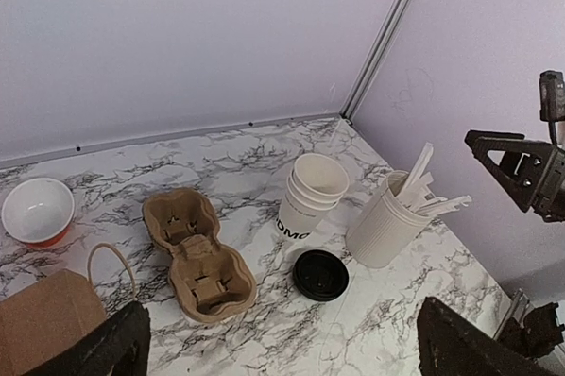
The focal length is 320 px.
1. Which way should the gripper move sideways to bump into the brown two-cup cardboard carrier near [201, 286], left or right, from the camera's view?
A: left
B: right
A
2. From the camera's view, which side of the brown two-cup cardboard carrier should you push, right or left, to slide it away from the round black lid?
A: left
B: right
B
